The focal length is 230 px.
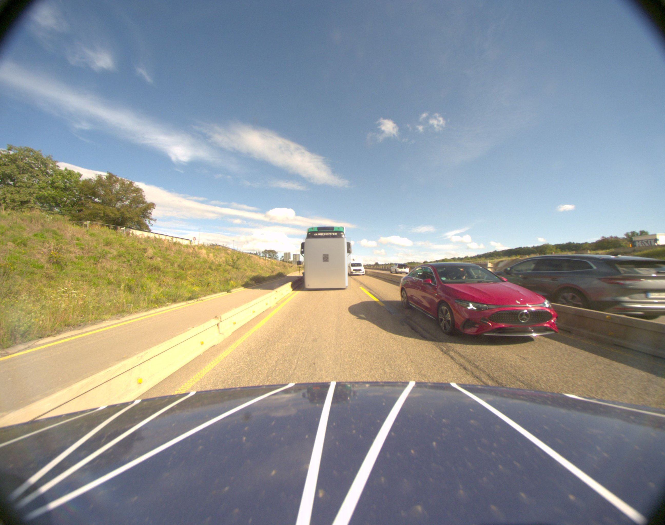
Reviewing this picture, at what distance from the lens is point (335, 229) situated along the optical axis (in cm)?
1388

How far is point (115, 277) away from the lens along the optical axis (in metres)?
10.4

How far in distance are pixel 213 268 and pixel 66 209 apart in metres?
40.1

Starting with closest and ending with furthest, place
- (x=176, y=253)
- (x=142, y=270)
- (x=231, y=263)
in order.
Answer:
(x=142, y=270) < (x=176, y=253) < (x=231, y=263)

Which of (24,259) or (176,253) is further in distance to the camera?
(176,253)

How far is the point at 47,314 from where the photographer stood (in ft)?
18.6

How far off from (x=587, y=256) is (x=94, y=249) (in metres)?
88.6

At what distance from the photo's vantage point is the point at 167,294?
35.3 feet

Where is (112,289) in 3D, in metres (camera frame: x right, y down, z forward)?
(-9.83, 1.07, 10.39)

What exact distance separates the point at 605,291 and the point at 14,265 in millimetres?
17695

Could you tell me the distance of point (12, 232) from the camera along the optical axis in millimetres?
10483

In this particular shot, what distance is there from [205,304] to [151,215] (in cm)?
4680

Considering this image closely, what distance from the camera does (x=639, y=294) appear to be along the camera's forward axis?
4.35 m

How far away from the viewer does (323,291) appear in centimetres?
1385

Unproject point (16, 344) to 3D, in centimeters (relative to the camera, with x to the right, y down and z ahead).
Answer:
(-635, 159, 467)

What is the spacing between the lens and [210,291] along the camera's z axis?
1217 cm

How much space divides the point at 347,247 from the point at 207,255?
17.7 m

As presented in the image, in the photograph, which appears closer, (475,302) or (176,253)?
(475,302)

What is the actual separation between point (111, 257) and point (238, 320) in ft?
41.6

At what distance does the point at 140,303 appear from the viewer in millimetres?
8669

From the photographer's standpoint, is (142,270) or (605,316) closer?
(605,316)

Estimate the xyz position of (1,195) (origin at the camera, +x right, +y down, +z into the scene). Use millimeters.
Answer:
(-49817, -10450, 35021)

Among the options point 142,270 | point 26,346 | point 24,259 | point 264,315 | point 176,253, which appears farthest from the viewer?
point 176,253
